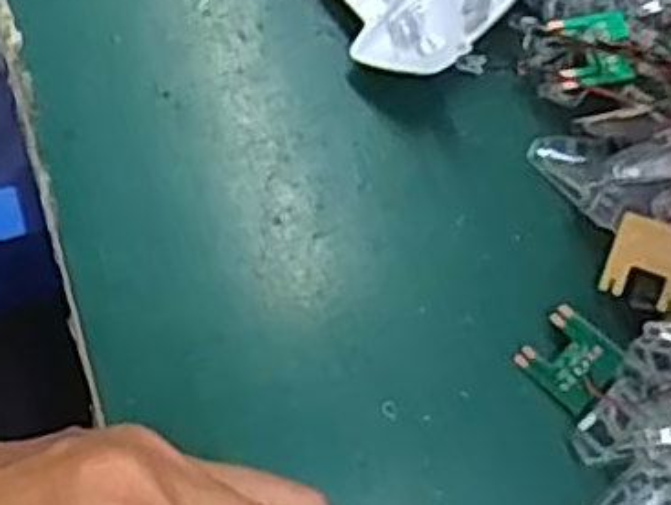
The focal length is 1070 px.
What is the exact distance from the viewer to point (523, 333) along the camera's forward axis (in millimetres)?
364

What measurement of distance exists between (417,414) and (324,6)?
5.76 inches

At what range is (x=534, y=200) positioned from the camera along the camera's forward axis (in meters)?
0.377

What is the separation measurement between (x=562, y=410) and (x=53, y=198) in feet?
0.588

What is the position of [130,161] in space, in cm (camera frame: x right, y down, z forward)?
(-7.0, -3.1, 36.3)

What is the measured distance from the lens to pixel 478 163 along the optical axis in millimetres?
380

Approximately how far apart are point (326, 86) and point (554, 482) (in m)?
0.150

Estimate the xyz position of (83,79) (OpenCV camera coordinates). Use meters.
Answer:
(-0.089, -0.061, 0.370)

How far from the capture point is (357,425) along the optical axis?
353mm

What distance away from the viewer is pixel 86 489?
21.6 cm

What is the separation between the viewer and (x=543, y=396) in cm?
35.8

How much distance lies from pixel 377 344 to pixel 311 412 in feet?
0.101

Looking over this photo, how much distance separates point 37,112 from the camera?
36.4 cm

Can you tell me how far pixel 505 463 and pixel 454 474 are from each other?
0.055ft

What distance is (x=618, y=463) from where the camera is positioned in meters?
0.351

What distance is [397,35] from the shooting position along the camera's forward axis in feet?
1.212

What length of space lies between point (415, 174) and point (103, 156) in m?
0.108

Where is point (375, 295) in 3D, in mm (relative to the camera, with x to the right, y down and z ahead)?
(13, 14, 362)
